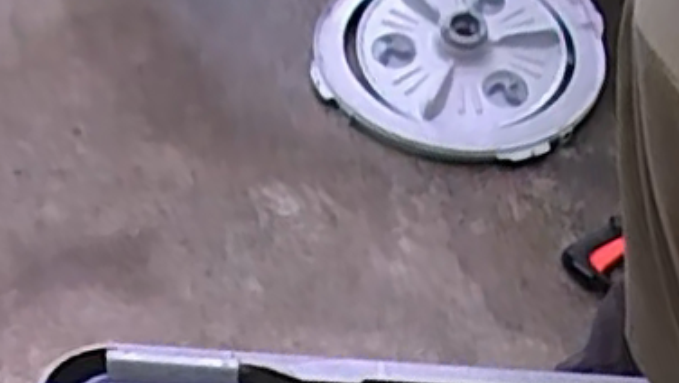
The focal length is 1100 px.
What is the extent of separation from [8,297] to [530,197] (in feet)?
2.57

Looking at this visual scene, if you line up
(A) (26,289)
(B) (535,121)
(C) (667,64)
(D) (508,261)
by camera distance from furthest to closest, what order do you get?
(B) (535,121)
(D) (508,261)
(A) (26,289)
(C) (667,64)

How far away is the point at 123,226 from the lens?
5.108 ft

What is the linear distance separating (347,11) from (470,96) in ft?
0.91

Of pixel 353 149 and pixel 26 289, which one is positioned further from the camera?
pixel 353 149

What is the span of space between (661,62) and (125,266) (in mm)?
1200

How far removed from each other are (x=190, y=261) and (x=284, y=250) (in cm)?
14.2

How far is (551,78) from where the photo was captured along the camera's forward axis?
179.0 centimetres

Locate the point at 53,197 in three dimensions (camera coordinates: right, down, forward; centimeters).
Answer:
(-41.8, 0.9, 159.7)

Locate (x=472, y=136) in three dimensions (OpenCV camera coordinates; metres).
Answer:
(0.211, -0.087, 1.758)

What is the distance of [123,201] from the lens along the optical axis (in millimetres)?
1623

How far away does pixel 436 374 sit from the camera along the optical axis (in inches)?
19.50

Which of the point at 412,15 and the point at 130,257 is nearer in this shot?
the point at 130,257

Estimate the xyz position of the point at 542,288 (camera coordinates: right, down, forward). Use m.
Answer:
(0.289, 0.138, 1.565)

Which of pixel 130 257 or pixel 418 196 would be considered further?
pixel 418 196

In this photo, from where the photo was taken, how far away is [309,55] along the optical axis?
1.86 metres

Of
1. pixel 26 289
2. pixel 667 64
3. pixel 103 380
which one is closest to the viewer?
pixel 667 64

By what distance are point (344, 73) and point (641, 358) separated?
138.3 centimetres

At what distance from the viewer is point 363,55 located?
182.0 centimetres

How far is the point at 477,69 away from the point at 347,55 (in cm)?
21.5

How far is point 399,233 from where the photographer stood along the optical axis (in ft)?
5.21

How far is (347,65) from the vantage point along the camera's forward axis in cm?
181.9

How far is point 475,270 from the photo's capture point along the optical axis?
5.161 ft
